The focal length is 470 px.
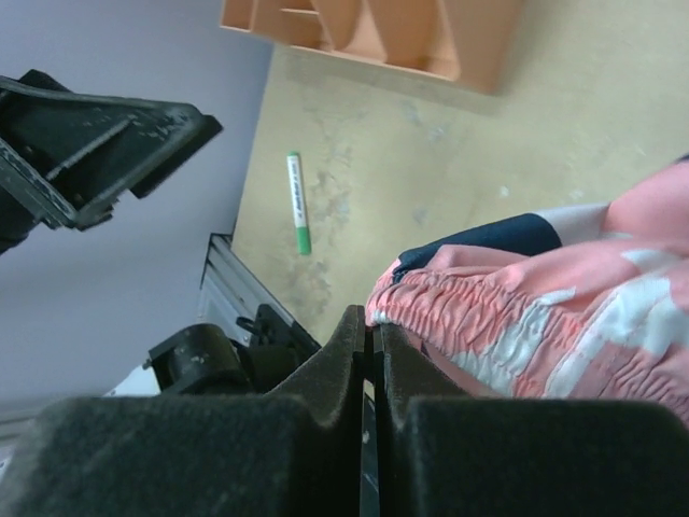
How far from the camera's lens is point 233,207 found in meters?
0.736

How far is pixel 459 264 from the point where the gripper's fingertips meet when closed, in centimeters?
3.4

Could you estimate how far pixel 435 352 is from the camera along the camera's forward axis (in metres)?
0.141

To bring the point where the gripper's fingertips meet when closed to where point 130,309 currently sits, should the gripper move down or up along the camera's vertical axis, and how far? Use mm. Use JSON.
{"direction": "down", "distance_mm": 59}

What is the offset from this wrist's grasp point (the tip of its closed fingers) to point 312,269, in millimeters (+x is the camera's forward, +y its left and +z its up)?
(376, 43, 5)

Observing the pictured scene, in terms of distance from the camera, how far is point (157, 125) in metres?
0.243

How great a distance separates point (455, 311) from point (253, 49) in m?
0.610

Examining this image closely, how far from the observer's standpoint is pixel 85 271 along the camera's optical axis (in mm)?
662

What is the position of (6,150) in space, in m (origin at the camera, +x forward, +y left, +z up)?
(0.223, 0.154, 0.049)

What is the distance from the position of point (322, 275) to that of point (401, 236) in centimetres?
12.7

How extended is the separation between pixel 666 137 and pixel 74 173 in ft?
1.032

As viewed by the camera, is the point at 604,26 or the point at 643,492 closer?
the point at 643,492

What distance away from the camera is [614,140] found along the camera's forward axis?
0.889 ft

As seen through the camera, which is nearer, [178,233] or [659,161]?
[659,161]

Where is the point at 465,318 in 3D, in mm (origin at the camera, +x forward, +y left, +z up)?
(139, -37, -18)

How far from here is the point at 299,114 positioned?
0.553 metres

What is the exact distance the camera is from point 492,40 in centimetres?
31.9

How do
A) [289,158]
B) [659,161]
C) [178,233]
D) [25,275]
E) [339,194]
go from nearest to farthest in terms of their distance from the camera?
[659,161], [339,194], [289,158], [25,275], [178,233]

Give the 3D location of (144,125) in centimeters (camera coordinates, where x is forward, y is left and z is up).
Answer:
(24.2, 10.0, 6.7)

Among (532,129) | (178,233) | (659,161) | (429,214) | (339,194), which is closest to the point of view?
(659,161)

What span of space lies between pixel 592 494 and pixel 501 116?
13.49 inches

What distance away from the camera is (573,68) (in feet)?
0.958

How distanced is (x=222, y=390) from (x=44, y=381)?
1.374 ft

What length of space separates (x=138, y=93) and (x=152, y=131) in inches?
16.33

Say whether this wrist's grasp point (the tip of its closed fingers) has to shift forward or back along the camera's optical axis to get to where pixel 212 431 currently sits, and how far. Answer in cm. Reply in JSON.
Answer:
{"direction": "back", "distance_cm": 11.6}

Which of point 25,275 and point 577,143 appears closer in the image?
point 577,143

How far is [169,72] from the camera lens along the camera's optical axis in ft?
1.995
